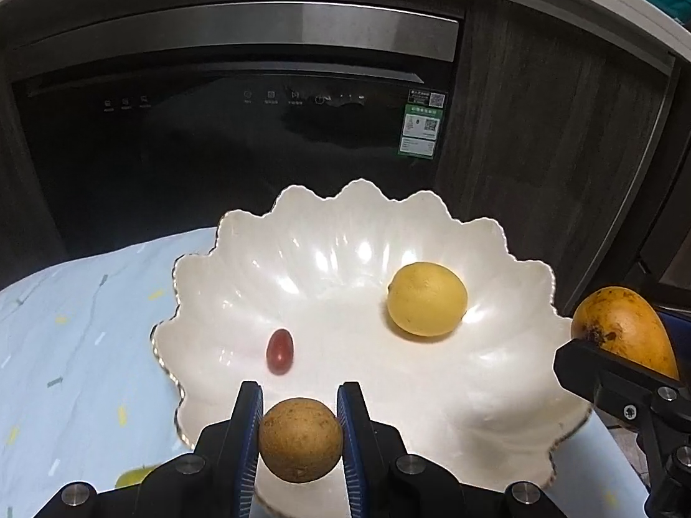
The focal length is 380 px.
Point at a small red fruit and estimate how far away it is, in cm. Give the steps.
Position in the image: (280, 350)
Opposite edges: (279, 329), (279, 375)
Size in pixels = 375 - 329 = 46 px
Actual size: about 3.2 cm
Distance from the camera = focal length * actual size / size in pixels = 380 * 3.2 / 46 = 26.4 cm
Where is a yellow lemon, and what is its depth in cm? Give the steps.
Position in the image: (426, 299)
Opposite edges: (420, 339), (433, 263)
Size in pixels = sqrt((433 - 420)^2 + (339 - 263)^2) = 77 px
Actual size: about 5.7 cm
Distance from the camera = focal length * actual size / size in pixels = 380 * 5.7 / 77 = 28.1 cm
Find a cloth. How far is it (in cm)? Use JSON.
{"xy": [23, 358], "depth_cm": 26.4}
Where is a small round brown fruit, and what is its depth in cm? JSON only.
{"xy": [300, 440], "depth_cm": 9.8}
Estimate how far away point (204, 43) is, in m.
0.351
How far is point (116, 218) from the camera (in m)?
0.549
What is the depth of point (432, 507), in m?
0.060
